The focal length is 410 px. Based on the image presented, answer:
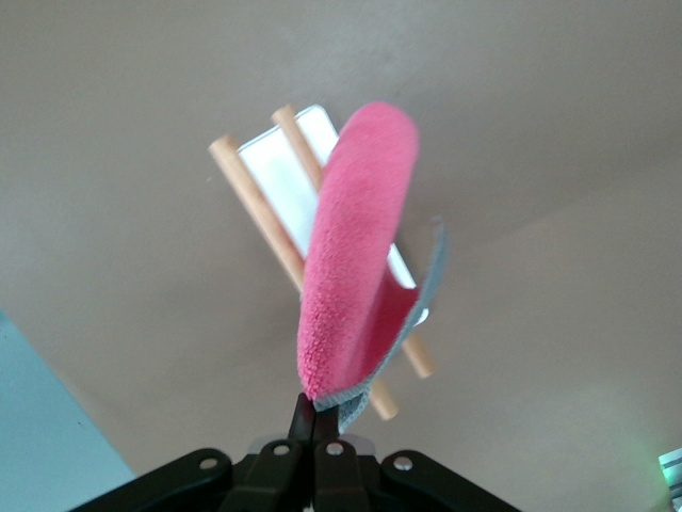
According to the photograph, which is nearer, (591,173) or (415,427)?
(591,173)

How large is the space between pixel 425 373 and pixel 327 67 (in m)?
0.272

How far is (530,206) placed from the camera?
40.2cm

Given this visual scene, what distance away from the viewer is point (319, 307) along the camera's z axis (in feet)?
0.532

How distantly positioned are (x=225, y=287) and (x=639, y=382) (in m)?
0.475

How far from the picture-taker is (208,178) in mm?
382

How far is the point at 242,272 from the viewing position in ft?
1.348

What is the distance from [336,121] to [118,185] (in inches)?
8.26

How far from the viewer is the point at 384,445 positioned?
48.0cm

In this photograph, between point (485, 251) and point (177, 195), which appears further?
point (485, 251)

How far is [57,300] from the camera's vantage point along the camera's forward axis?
413 mm

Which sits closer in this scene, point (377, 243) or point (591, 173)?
point (377, 243)

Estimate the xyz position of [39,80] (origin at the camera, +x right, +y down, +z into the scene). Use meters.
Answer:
(-0.262, -0.155, 0.352)

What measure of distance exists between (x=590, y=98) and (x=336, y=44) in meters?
0.236

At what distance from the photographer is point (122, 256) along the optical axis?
0.402 m

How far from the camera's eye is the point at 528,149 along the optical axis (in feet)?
1.264

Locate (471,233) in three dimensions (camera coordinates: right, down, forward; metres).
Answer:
(0.126, -0.027, 0.407)

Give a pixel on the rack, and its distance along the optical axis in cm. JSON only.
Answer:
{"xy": [273, 218], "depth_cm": 36.7}
